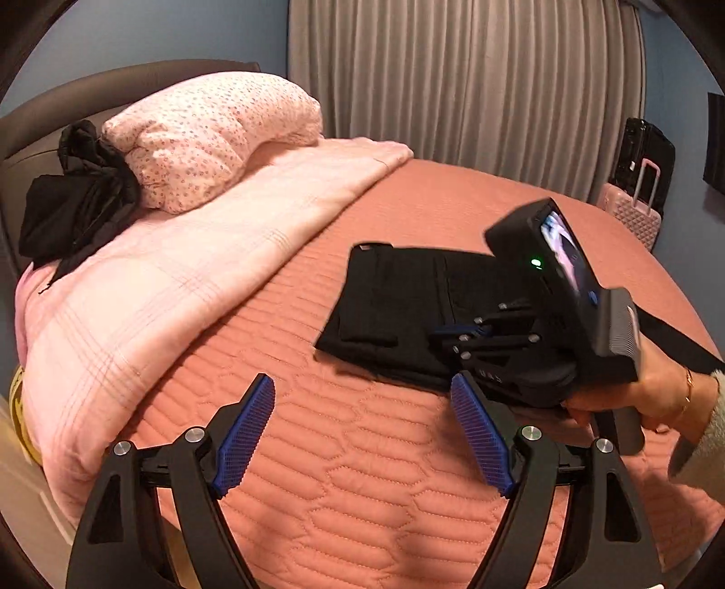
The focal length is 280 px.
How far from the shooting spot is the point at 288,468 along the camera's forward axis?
181 millimetres

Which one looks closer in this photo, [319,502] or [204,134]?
[319,502]

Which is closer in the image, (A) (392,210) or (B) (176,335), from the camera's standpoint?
(B) (176,335)

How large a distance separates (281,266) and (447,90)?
1619 millimetres

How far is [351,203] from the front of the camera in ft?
1.98

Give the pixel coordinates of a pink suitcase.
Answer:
(635, 212)

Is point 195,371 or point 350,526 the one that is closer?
point 350,526

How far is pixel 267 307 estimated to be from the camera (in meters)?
0.32

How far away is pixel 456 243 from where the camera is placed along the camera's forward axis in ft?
1.57

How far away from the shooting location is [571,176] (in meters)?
1.28

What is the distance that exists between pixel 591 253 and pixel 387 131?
1474 millimetres

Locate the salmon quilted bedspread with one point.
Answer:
(344, 453)

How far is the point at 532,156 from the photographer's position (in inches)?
52.52

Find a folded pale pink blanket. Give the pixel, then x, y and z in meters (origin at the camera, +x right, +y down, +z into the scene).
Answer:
(181, 281), at (-0.211, -0.025, 0.271)

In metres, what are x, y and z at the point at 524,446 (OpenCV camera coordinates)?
(0.050, 0.044, 0.069)

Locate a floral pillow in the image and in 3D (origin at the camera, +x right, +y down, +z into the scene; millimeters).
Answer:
(212, 135), at (-327, -361, 459)

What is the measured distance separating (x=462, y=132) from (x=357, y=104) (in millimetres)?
692

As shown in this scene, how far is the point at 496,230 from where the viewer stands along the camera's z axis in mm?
141

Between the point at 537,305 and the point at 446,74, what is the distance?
69.13 inches

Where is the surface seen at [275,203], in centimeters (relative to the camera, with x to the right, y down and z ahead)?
(-16.3, -18.3, 47.2)

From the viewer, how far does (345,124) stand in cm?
158.3
